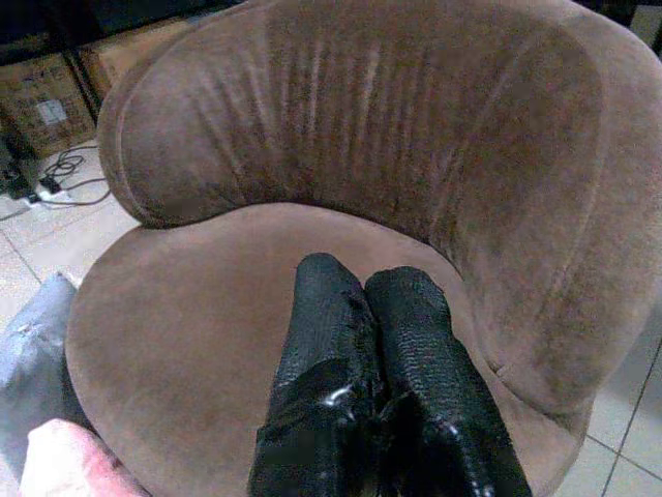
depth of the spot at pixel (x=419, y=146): 639 mm
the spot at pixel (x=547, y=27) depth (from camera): 522 mm
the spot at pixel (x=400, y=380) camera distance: 61 mm
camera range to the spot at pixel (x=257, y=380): 495 mm
